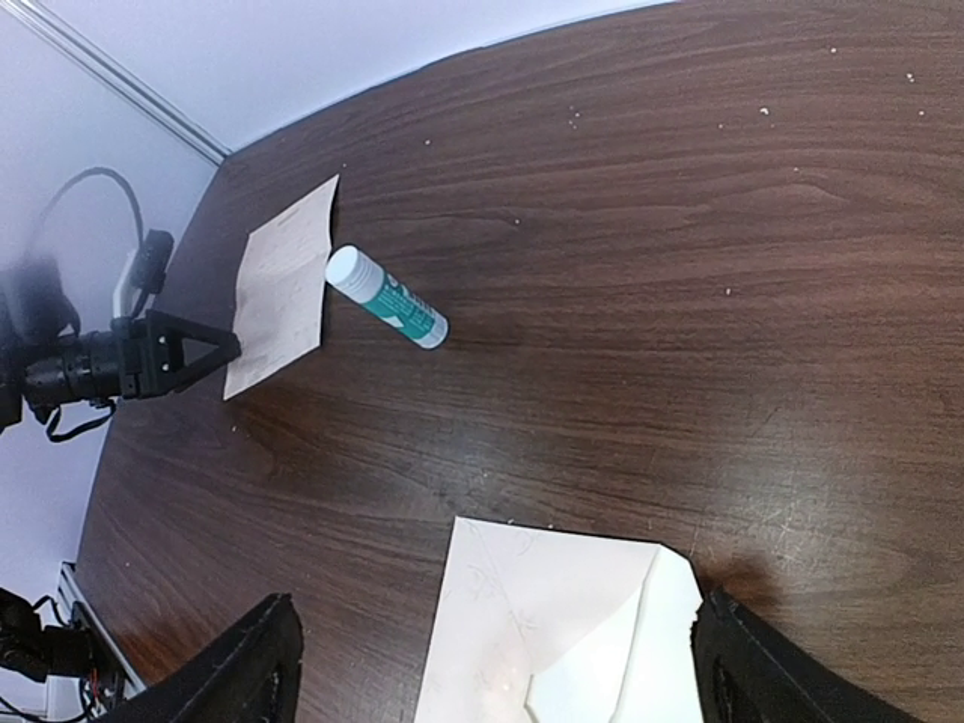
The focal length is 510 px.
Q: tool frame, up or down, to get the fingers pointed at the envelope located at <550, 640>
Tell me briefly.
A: Shift down.
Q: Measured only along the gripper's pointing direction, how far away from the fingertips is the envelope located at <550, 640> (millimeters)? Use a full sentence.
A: Measured along the approach axis, the fingertips are short of the envelope located at <550, 640> by 82 mm.
